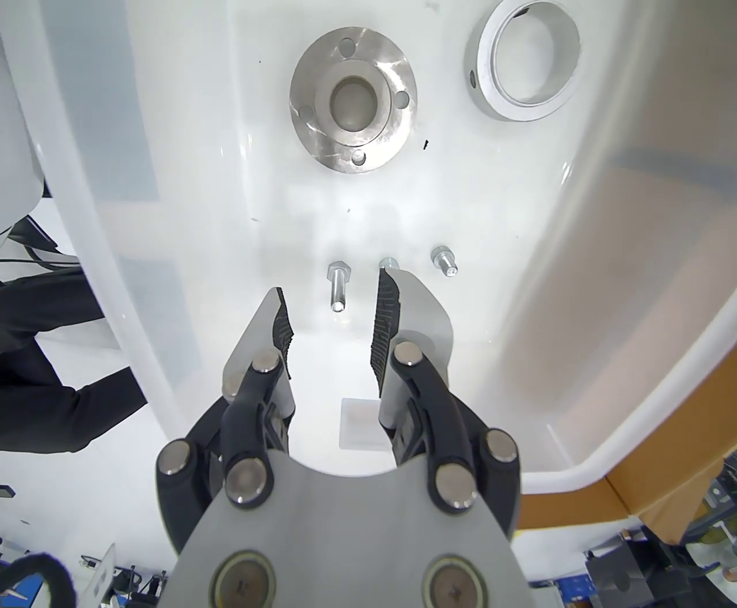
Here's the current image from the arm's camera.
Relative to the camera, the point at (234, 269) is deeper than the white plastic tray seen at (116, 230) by 0.110 meters.
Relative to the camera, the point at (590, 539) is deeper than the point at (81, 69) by 2.626 meters.
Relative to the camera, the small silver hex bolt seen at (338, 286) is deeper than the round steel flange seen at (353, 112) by 0.054 meters.
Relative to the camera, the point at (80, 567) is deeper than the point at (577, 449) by 2.978 meters.
